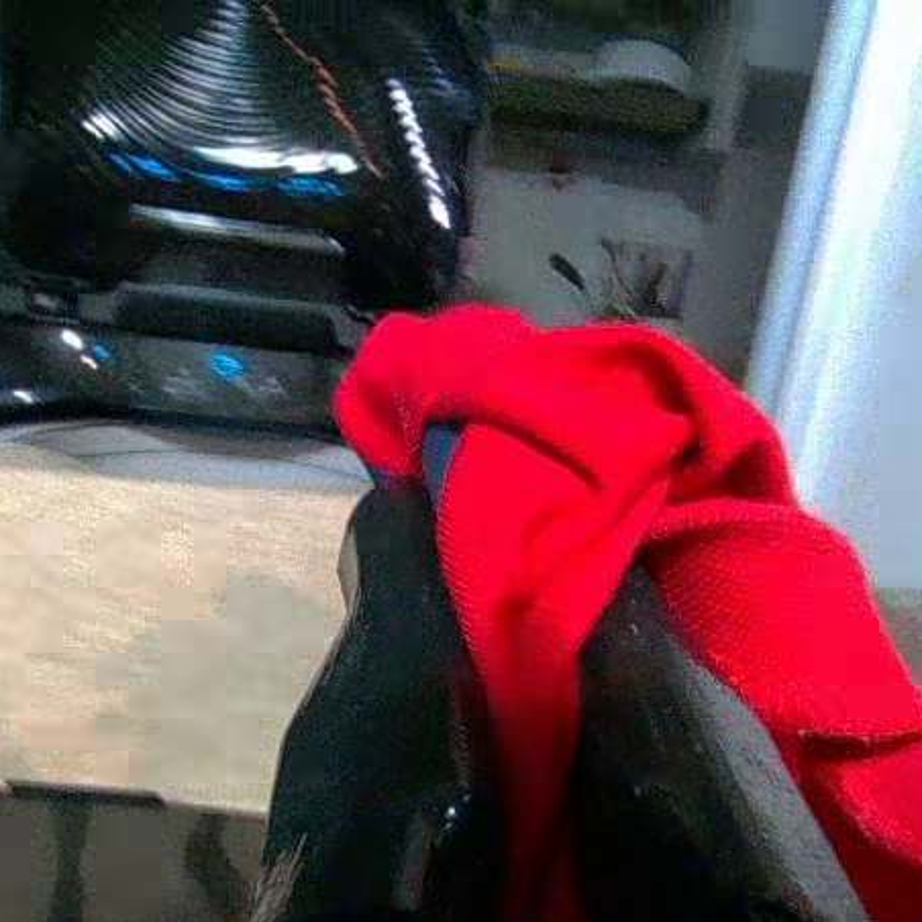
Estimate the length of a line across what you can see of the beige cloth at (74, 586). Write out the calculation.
Physical size ~ 17.8 cm
Opposite edges: (60, 785), (83, 472)
Size in the image = sqrt((83 - 60)**2 + (785 - 472)**2) = 314 px
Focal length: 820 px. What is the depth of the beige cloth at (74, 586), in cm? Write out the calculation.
Distance from the camera = focal length * physical size / size in the image = 820 * 17.8 / 314 = 46.5 cm
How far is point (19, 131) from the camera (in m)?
0.702
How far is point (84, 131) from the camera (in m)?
0.703
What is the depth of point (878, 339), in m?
0.358
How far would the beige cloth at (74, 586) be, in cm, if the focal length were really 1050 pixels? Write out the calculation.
Distance from the camera = focal length * physical size / size in the image = 1050 * 17.8 / 314 = 59.5 cm
